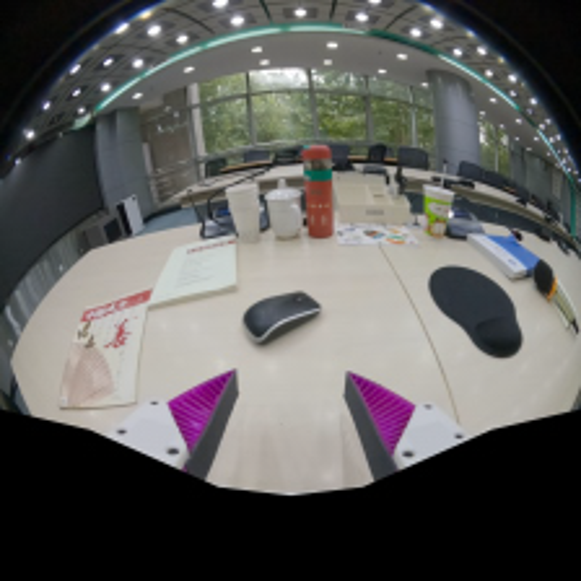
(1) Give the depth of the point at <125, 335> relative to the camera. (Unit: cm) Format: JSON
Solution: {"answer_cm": 31}
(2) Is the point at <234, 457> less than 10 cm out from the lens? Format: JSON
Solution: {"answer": false}
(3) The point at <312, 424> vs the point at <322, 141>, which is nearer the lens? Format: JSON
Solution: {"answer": "point at <312, 424>"}
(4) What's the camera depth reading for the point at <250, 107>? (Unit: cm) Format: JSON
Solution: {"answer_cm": 378}
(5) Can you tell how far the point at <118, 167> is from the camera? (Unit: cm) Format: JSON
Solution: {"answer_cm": 293}
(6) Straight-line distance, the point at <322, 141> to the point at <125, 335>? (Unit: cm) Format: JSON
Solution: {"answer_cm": 545}
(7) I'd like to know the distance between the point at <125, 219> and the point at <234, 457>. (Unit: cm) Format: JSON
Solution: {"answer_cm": 460}
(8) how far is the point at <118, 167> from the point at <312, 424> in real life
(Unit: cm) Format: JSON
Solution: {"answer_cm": 510}
